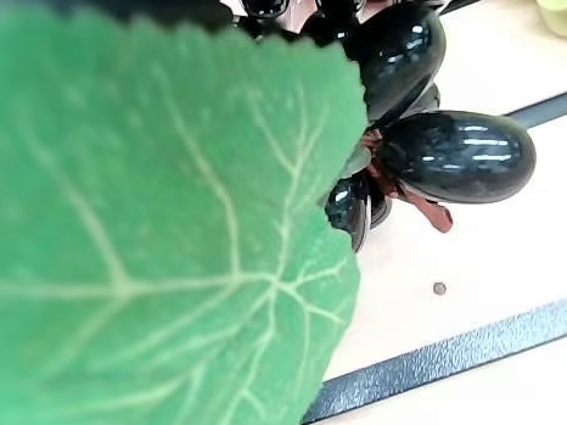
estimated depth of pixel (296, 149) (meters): 0.066
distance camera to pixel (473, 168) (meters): 0.098
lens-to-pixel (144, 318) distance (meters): 0.051
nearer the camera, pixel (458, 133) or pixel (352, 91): pixel (352, 91)
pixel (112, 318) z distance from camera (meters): 0.048
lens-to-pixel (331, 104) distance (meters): 0.071
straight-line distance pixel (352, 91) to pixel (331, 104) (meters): 0.008
